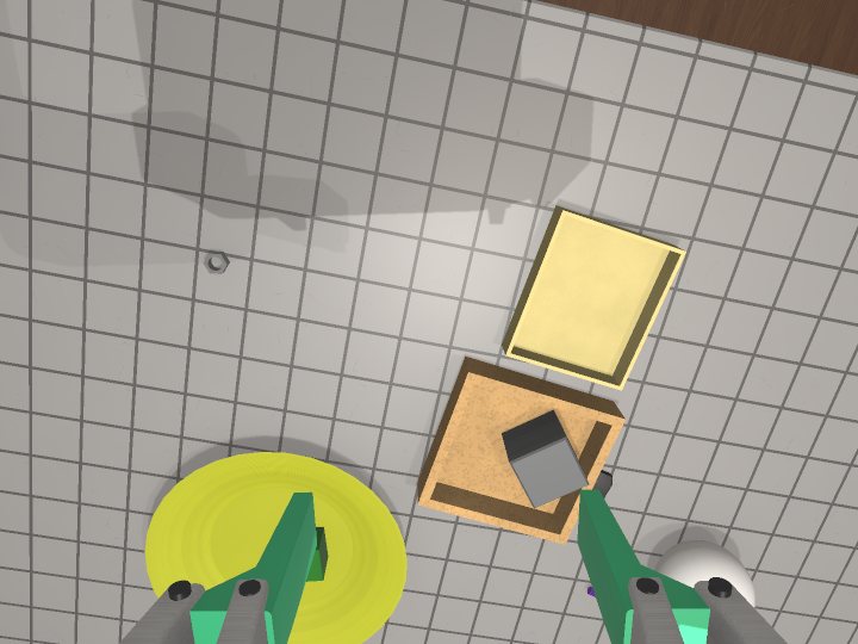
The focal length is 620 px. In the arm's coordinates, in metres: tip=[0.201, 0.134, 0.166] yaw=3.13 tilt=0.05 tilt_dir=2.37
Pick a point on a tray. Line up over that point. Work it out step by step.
Tray: at (590, 298)
Where the gripper would land: (428, 284)
Gap right in the picture ≈ 0.105 m
Gap up in the picture ≈ -0.012 m
Picture right, in the arm's axes = (cos(yaw), sin(yaw)) = (cos(3.13), sin(3.13)) = (-1.000, 0.012)
Picture up, in the arm's axes = (-sin(yaw), cos(yaw)) = (-0.012, -1.000)
Move = gap right × picture right + gap up × picture up = 0.105 × (-1.000, 0.012) + (-0.012) × (-0.012, -1.000) = (-0.105, 0.013) m
New position = tip + move = (0.201, 0.134) + (-0.105, 0.013) = (0.096, 0.147) m
Distance to move = √((-0.105)² + 0.013²) = 0.106 m
Lined up already (within 0.02 m)? 0.106 ≥ 0.02, so no
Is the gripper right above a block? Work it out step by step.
Block: at (543, 459)
Where the gripper would land: (428, 284)
Gap right in the picture ≈ 0.071 m
Gap up in the picture ≈ -0.106 m
Picture right, in the arm's axes = (cos(yaw), sin(yaw)) = (cos(3.13), sin(3.13)) = (-1.000, 0.012)
Picture up, in the arm's axes = (-sin(yaw), cos(yaw)) = (-0.012, -1.000)
Move = gap right × picture right + gap up × picture up = 0.071 × (-1.000, 0.012) + (-0.106) × (-0.012, -1.000) = (-0.070, 0.107) m
New position = tip + move = (0.201, 0.134) + (-0.070, 0.107) = (0.131, 0.241) m
Distance to move = √((-0.070)² + 0.107²) = 0.128 m
Lined up (within 0.02 m)? 0.128 ≥ 0.02, so no
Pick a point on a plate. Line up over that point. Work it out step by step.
Plate: at (242, 519)
Where the gripper would land: (428, 284)
Gap right in the picture ≈ -0.139 m
Gap up in the picture ≈ -0.173 m
Picture right, in the arm's axes = (cos(yaw), sin(yaw)) = (cos(3.13), sin(3.13)) = (-1.000, 0.012)
Picture up, in the arm's axes = (-sin(yaw), cos(yaw)) = (-0.012, -1.000)
Move = gap right × picture right + gap up × picture up = -0.139 × (-1.000, 0.012) + (-0.173) × (-0.012, -1.000) = (0.141, 0.171) m
New position = tip + move = (0.201, 0.134) + (0.141, 0.171) = (0.342, 0.305) m
Distance to move = √(0.141² + 0.171²) = 0.222 m
Lined up already (within 0.02 m)? 0.222 ≥ 0.02, so no
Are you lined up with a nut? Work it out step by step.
Nut: at (212, 267)
Where the gripper would land: (428, 284)
Gap right in the picture ≈ -0.135 m
Gap up in the picture ≈ 0.014 m
Picture right, in the arm's axes = (cos(yaw), sin(yaw)) = (cos(3.13), sin(3.13)) = (-1.000, 0.012)
Picture up, in the arm's axes = (-sin(yaw), cos(yaw)) = (-0.012, -1.000)
Move = gap right × picture right + gap up × picture up = -0.135 × (-1.000, 0.012) + 0.014 × (-0.012, -1.000) = (0.135, -0.016) m
New position = tip + move = (0.201, 0.134) + (0.135, -0.016) = (0.336, 0.118) m
Distance to move = √(0.135² + (-0.016)²) = 0.136 m
Lined up (within 0.02 m)? 0.136 ≥ 0.02, so no
